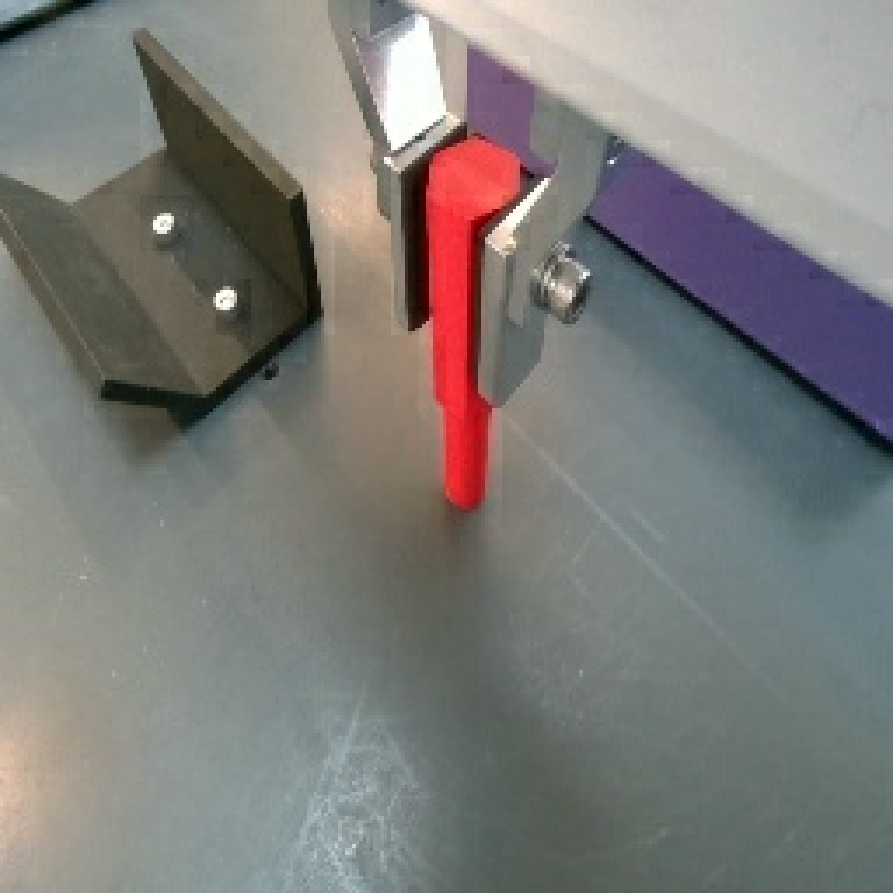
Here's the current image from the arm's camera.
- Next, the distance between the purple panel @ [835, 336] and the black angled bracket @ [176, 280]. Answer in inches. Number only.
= 10.5
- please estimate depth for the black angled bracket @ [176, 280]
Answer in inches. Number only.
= 9.3
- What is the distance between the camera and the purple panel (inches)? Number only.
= 8.0
